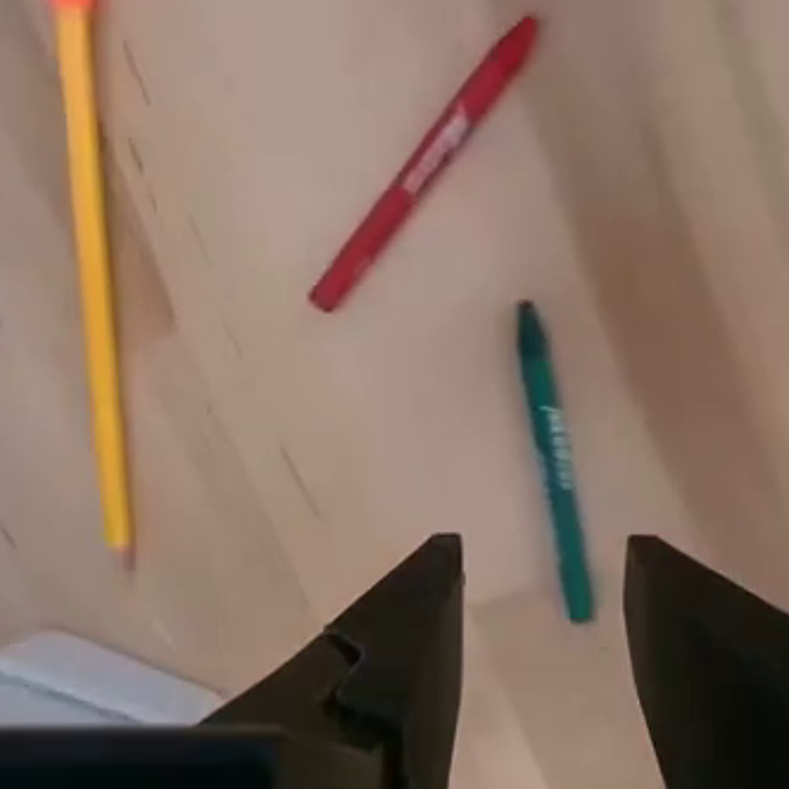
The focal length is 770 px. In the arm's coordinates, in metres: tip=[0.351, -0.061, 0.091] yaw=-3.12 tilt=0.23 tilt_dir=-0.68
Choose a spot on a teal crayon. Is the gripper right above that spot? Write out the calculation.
Teal crayon: at (545, 414)
Spot straight below the gripper: (587, 426)
Gap right in the image ~ -0.011 m
Gap up in the image ~ 0.004 m
Image right, in the arm's axes = (cos(yaw), sin(yaw)) = (cos(-3.12), sin(-3.12)) = (-1.000, -0.022)
Image up, in the arm's axes = (-sin(yaw), cos(yaw)) = (0.022, -1.000)
Move = gap right * image right + gap up * image up = -0.011 * (-1.000, -0.022) + 0.004 * (0.022, -1.000) = (0.011, -0.004) m
Target = tip + move = (0.351, -0.061) + (0.011, -0.004) = (0.362, -0.065) m
Distance to move = sqrt(0.011**2 + (-0.004)**2) = 0.012 m
Lined up (within 0.02 m)? 0.012 < 0.02, so yes
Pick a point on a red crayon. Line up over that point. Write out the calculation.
Red crayon: at (481, 91)
Spot straight below the gripper: (587, 426)
Gap right in the image ~ -0.027 m
Gap up in the image ~ 0.084 m
Image right, in the arm's axes = (cos(yaw), sin(yaw)) = (cos(-3.12), sin(-3.12)) = (-1.000, -0.022)
Image up, in the arm's axes = (-sin(yaw), cos(yaw)) = (0.022, -1.000)
Move = gap right * image right + gap up * image up = -0.027 * (-1.000, -0.022) + 0.084 * (0.022, -1.000) = (0.029, -0.083) m
Target = tip + move = (0.351, -0.061) + (0.029, -0.083) = (0.380, -0.144) m
Distance to move = sqrt(0.029**2 + (-0.083)**2) = 0.088 m
Already lined up (within 0.02 m)? 0.088 >= 0.02, so no
